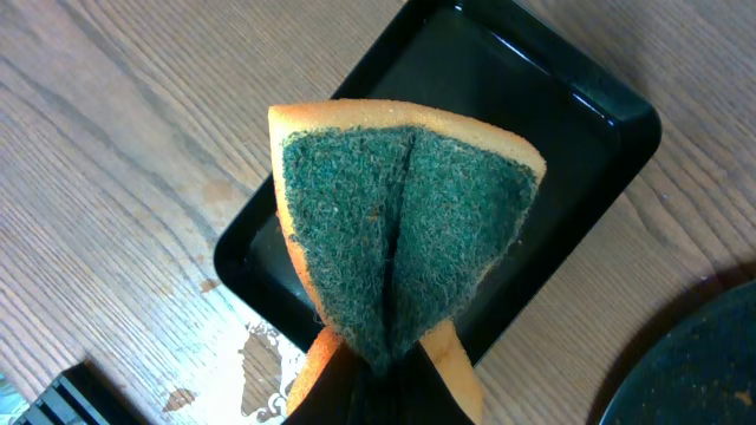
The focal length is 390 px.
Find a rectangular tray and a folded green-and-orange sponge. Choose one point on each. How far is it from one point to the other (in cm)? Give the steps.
Rectangular tray: at (567, 130), depth ≈ 28.1 cm
Folded green-and-orange sponge: at (402, 224), depth ≈ 7.5 cm
Gap across the image ≈ 14.8 cm
Depth gap = 28.1 - 7.5 = 20.6 cm
Distance = √(gap across the image² + depth gap²) = √(14.8² + 20.6²) = 25.4 cm
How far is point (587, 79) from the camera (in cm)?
26.1
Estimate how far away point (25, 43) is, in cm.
31.8
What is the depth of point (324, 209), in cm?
7.0
